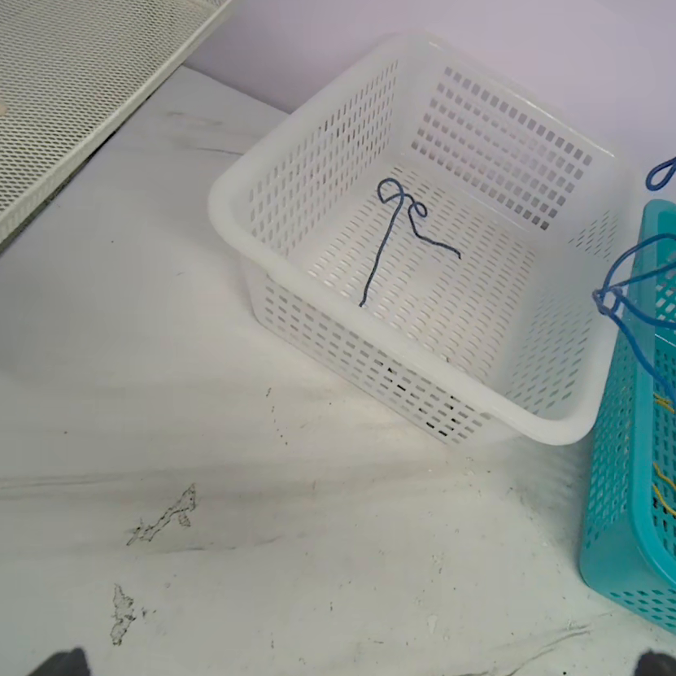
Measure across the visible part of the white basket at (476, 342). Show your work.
Actual size ≈ 26.1 cm
Edge pixels: (274, 131), (612, 350)
Apparent size = sqrt((612 - 274)^2 + (350 - 131)^2) = 403 px
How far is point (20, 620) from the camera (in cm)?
27.5
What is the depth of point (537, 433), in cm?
30.3
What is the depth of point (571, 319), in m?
0.417
